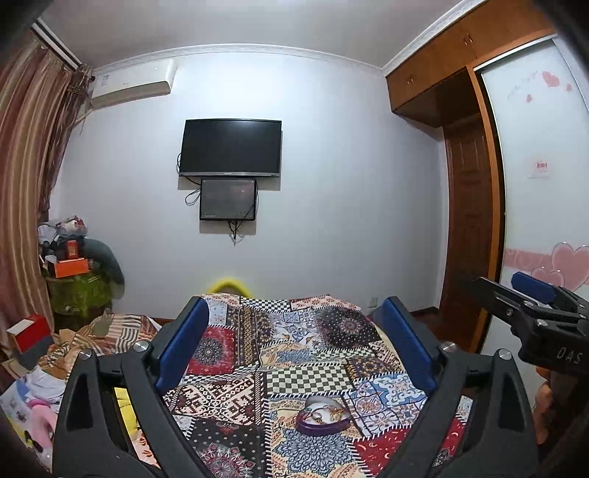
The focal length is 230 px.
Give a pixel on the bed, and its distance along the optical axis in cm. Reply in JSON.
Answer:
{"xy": [294, 331], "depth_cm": 85.7}

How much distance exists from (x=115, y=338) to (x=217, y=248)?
3.189 ft

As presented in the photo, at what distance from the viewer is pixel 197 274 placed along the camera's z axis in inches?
61.38

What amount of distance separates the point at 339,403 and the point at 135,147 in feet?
6.560

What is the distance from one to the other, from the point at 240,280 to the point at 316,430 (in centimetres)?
142.1

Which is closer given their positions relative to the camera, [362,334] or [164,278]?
[362,334]

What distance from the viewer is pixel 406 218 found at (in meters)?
1.902

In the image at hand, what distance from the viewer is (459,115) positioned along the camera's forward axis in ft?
4.898

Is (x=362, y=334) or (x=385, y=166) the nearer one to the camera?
(x=362, y=334)

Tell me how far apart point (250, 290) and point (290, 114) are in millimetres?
1417

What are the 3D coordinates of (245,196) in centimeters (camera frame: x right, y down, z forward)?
(-34.7, -28.3, 152.4)

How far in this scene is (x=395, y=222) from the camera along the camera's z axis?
6.165 ft

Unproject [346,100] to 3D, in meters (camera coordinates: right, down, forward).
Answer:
(0.451, -1.203, 1.702)

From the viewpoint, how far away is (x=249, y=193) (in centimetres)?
153.1

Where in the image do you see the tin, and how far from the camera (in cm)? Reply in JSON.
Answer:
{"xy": [321, 419], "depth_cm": 31.5}

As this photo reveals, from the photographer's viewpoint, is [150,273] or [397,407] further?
[150,273]

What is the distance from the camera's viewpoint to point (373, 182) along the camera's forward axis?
180.4 cm

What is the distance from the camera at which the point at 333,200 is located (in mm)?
1739

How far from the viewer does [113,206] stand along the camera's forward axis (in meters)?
1.354
